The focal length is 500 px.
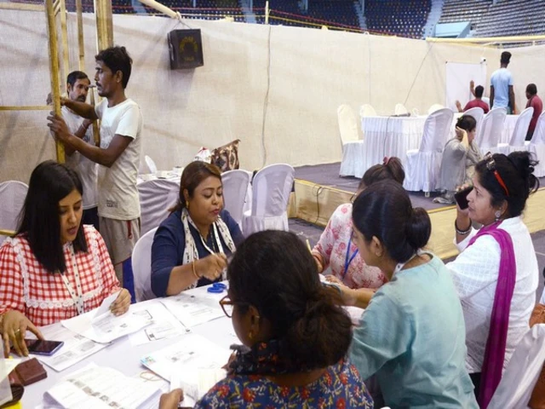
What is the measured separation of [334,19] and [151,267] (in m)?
16.2

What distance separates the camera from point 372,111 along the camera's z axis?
25.1 ft

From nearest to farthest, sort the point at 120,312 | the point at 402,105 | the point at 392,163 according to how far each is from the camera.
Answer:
the point at 120,312, the point at 392,163, the point at 402,105

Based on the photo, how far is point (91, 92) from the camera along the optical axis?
3725 millimetres

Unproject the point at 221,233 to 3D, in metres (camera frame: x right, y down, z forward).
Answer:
(-0.23, 0.13, 2.26)

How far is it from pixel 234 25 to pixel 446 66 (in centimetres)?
447

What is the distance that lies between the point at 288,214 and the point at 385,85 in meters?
3.78

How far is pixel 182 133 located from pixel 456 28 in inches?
507

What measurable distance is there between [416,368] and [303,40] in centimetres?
677

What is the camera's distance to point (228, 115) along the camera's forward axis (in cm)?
688

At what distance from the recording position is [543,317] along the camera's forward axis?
1.93m

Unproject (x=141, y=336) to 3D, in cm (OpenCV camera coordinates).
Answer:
(-42, 42, 161)

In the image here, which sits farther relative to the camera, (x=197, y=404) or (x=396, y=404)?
(x=396, y=404)

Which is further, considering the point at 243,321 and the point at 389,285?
the point at 389,285

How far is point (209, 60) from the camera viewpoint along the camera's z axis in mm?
6602

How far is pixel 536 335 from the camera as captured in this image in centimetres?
143

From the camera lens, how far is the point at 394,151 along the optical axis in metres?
6.14

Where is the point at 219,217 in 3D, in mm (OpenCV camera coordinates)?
(-248, 61, 2330)

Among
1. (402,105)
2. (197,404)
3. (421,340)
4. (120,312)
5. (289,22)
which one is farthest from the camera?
(289,22)

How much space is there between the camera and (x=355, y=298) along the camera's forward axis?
6.01 ft

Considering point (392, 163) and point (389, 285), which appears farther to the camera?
point (392, 163)

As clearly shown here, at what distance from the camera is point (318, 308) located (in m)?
0.94

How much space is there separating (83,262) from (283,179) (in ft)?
8.55
